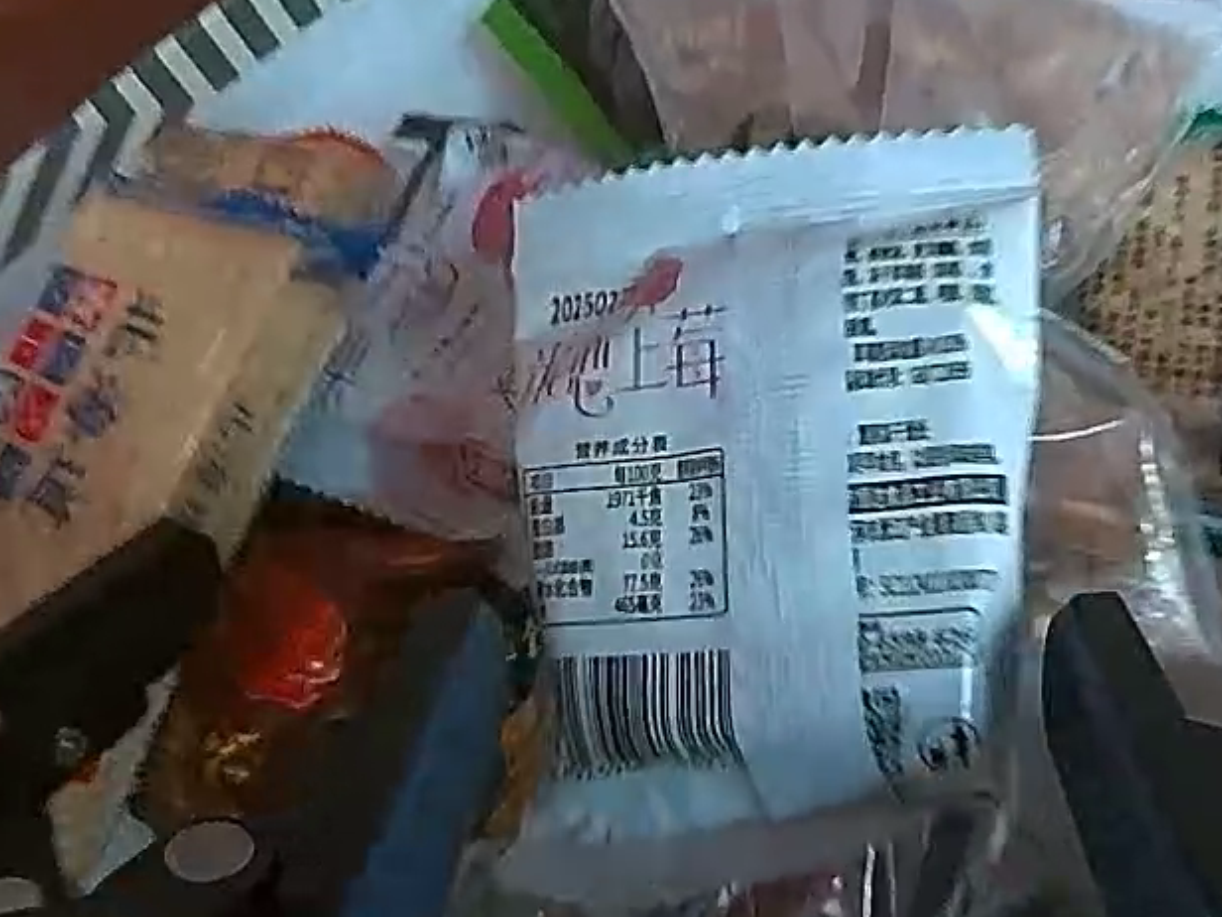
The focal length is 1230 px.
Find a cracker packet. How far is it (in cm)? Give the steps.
Location: (778, 364)
Edge pixels: (767, 875), (779, 149)
Apparent size = √((779 - 767)² + (875 - 149)²) = 726 px
Physical size ≈ 8.0 cm
Depth = focal length · physical size / apparent size = 1230 · 8.0 / 726 = 13.6 cm
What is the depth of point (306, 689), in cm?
15.5
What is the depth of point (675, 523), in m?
0.123
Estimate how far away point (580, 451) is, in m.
0.129
